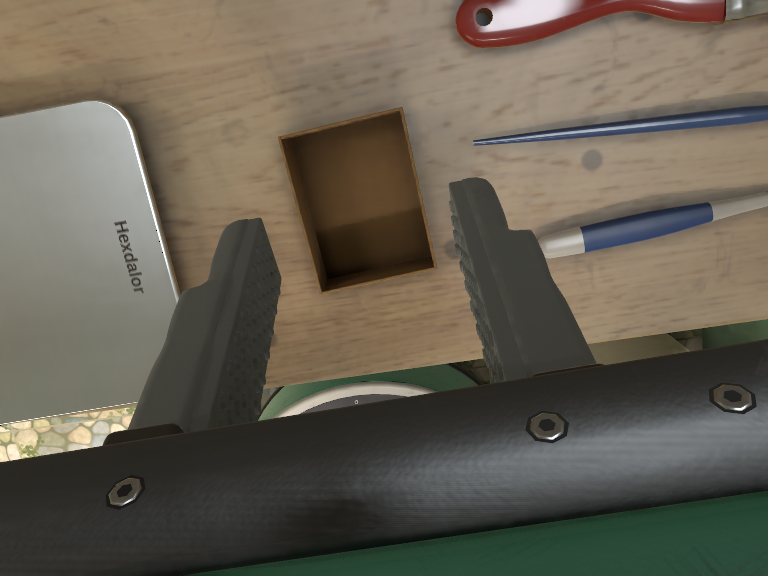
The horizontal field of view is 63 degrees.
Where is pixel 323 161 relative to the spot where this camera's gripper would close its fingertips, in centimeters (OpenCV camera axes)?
(-2.7, -5.5, 17.9)

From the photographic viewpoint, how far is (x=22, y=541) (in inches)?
2.82

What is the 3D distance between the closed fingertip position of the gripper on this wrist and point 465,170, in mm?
194

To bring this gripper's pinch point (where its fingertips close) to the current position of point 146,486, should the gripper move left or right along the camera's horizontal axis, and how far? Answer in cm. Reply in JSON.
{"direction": "left", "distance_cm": 2.3}

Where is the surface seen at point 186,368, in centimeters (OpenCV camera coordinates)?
(-3.5, 1.4, 11.2)

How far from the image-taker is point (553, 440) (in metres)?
0.070

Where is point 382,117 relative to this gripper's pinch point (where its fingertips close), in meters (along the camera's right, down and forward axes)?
(0.005, -0.077, 0.172)

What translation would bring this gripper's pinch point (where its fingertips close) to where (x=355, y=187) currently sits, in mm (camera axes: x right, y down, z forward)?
(-10, -41, 182)

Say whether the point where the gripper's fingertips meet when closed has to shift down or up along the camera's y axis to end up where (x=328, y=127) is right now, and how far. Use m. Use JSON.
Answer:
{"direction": "up", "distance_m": 0.065}

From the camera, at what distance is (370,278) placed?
336 millimetres

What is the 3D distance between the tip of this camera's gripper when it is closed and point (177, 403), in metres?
0.074

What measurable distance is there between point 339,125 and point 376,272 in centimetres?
8.2

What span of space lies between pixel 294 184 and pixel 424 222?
0.229 feet

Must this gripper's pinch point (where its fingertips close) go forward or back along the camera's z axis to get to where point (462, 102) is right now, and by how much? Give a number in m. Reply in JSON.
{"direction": "forward", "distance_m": 0.171}

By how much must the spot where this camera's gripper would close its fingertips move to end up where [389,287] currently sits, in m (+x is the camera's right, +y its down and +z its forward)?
(0.009, 0.014, 0.198)

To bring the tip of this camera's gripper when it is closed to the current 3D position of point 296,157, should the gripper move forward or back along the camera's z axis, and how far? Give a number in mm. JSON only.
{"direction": "forward", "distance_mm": 178}

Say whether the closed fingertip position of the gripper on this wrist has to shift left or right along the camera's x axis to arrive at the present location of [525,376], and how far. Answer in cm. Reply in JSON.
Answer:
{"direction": "right", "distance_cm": 2.8}

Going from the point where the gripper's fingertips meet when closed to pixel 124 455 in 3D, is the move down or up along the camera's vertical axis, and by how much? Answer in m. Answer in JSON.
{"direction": "down", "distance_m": 0.036}

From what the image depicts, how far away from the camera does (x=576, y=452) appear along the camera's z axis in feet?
0.223

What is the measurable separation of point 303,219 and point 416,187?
0.216 ft
